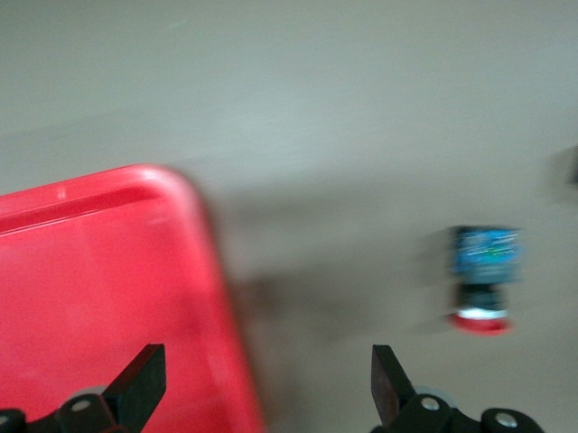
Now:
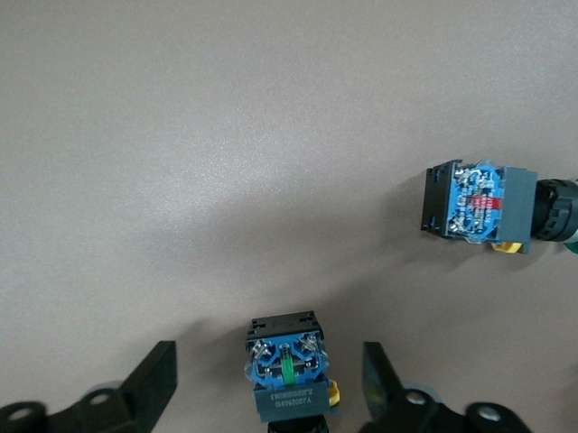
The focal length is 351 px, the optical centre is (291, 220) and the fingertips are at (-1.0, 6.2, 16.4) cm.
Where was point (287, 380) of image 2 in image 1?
[488, 259]
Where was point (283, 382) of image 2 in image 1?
[485, 260]
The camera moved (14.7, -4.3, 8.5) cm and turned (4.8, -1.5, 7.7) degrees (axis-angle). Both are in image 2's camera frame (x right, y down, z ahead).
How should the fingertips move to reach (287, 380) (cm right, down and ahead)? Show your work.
In image 1: (488, 259)
Lens distortion: small
Without the rotation = (488, 259) rotated by (-4.8, 1.5, -7.7) degrees = (508, 262)
Shift in x = 508 − 287 = 221 px
Pixels from centre = 508 − 291 = 217 px
Depth = (focal length × move right − pixels from centre × move ahead) / shift = (351 × 14.7 − 217 × 8.5) / 221 = (5159.7 − 1844.5) / 221 = 3315.2 / 221 = 15.0 cm
Right of the camera = (x − centre x) × depth / focal length = (287 − 291) × 15.0 / 351 = -0.2 cm
Down from the camera = (y − centre y) × depth / focal length = (380 − 220) × 15.0 / 351 = 6.8 cm
From the fingertips = (right, down, depth) − fingertips = (-0.2, 6.8, 15.0) − (-1.0, 6.2, 16.4) = (0.8, 0.6, -1.4) cm
Between the fingers? yes
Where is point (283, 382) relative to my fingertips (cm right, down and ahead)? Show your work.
In image 1: (485, 260)
Lens distortion: small
Without the rotation = (485, 260) rotated by (-4.8, 1.5, -7.7) degrees = (505, 263)
Shift in x = 505 − 283 = 222 px
Pixels from centre = 505 − 291 = 214 px
Depth = (focal length × move right − pixels from centre × move ahead) / shift = (351 × 14.7 − 214 × 8.5) / 222 = (5159.7 − 1819) / 222 = 3340.7 / 222 = 15.0 cm
Right of the camera = (x − centre x) × depth / focal length = (283 − 291) × 15.0 / 351 = -0.3 cm
Down from the camera = (y − centre y) × depth / focal length = (382 − 220) × 15.0 / 351 = 6.9 cm
From the fingertips = (right, down, depth) − fingertips = (-0.3, 6.9, 15.0) − (-1.0, 6.2, 16.4) = (0.7, 0.7, -1.4) cm
Between the fingers? yes
